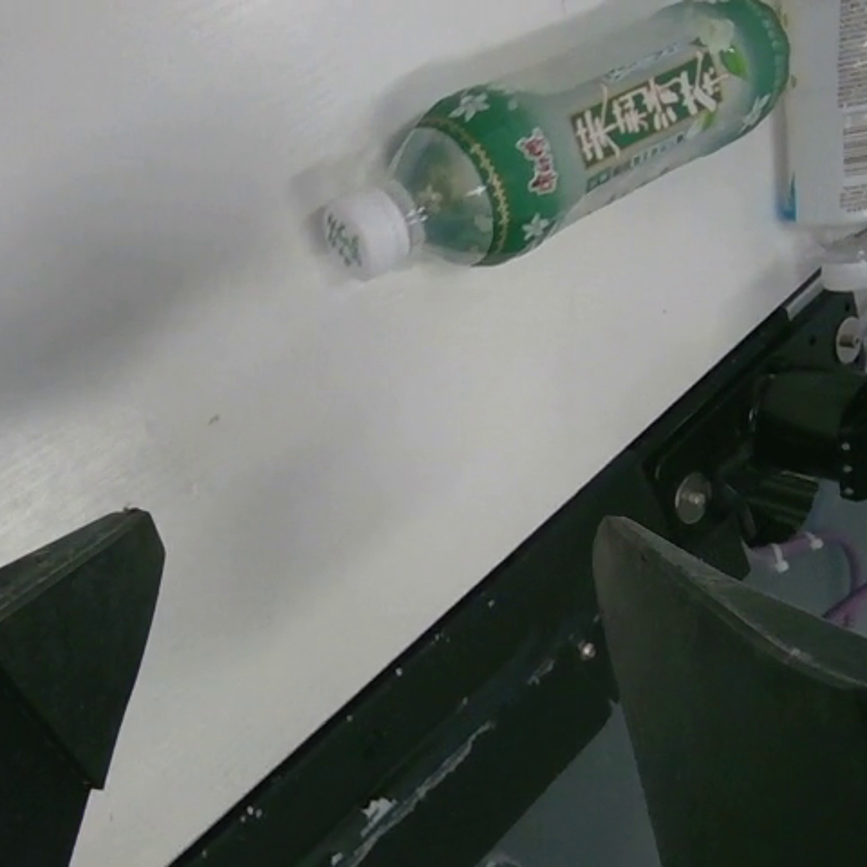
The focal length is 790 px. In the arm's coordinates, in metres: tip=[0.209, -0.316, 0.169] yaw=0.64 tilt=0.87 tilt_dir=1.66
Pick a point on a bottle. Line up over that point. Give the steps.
Bottle: pixel (544, 143)
Where the gripper would land: (159, 421)
Error right in the image ~ 0.122 m
Error up in the image ~ 0.097 m
Image right, in the arm's axes = (cos(yaw), sin(yaw)) = (cos(0.64), sin(0.64)) = (0.802, 0.597)
Image up, in the arm's axes = (-sin(yaw), cos(yaw)) = (-0.597, 0.802)
Move = error right * image right + error up * image up = 0.122 * (0.802, 0.597) + 0.097 * (-0.597, 0.802) = (0.040, 0.151) m
Target = tip + move = (0.209, -0.316) + (0.040, 0.151) = (0.249, -0.165) m
Length of the move = sqrt(0.040**2 + 0.151**2) = 0.156 m
Lined up before moving (within 0.02 m)? 0.156 >= 0.02, so no
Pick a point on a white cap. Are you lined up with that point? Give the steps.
White cap: pixel (363, 217)
Where the gripper would land: (159, 421)
Error right in the image ~ 0.060 m
Error up in the image ~ 0.071 m
Image right, in the arm's axes = (cos(yaw), sin(yaw)) = (cos(0.64), sin(0.64)) = (0.802, 0.597)
Image up, in the arm's axes = (-sin(yaw), cos(yaw)) = (-0.597, 0.802)
Move = error right * image right + error up * image up = 0.060 * (0.802, 0.597) + 0.071 * (-0.597, 0.802) = (0.006, 0.093) m
Target = tip + move = (0.209, -0.316) + (0.006, 0.093) = (0.215, -0.223) m
Length of the move = sqrt(0.006**2 + 0.093**2) = 0.093 m
Lined up (within 0.02 m)? 0.093 >= 0.02, so no
